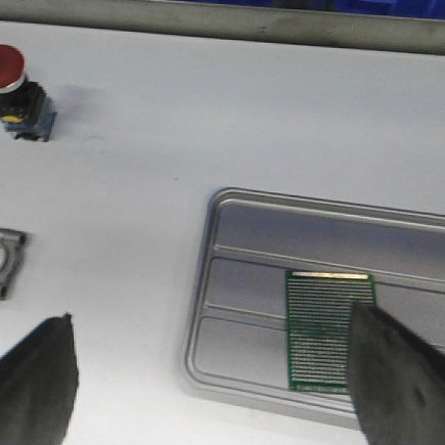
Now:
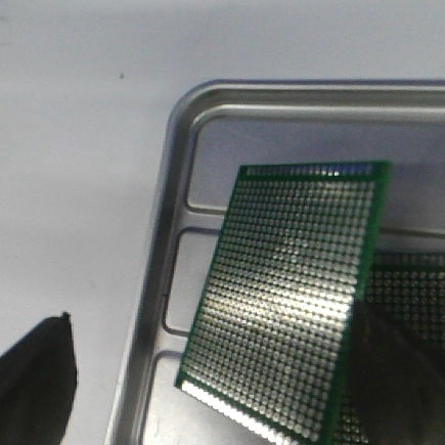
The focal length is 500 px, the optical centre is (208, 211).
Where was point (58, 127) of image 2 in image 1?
[139, 200]
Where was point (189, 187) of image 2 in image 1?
[216, 237]
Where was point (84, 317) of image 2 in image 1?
[153, 300]
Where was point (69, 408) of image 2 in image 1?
on the gripper
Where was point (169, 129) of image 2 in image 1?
[206, 207]
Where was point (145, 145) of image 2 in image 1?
[191, 214]
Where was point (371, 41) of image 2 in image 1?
[303, 179]
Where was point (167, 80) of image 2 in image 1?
[203, 183]
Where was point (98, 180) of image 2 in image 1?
[163, 230]
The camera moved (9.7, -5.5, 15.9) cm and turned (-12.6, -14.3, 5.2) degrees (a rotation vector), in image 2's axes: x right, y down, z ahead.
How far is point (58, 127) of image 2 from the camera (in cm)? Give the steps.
In image 1: (139, 200)
Lens distortion: small
Corrected for the turn = (139, 200) rotated by (12.6, 14.3, -5.2) degrees = (259, 88)
Disparity in x = 259 − 58 = 201 px
Pixels from centre = 259 − 208 = 51 px
Depth = (focal length × move right − pixels from centre × move ahead) / disparity = (500 × 9.7 − 51 × 15.9) / 201 = (4850 − 810.9) / 201 = 4039.1 / 201 = 20.1 cm
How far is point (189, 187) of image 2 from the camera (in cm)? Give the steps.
In image 1: (216, 237)
Lens distortion: small
Corrected for the turn = (216, 237) rotated by (12.6, 14.3, -5.2) degrees = (343, 118)
Disparity in x = 343 − 189 = 154 px
Pixels from centre = 343 − 208 = 135 px
Depth = (focal length × move right − pixels from centre × move ahead) / disparity = (500 × 9.7 − 135 × 15.9) / 154 = (4850 − 2146.5) / 154 = 2703.5 / 154 = 17.6 cm
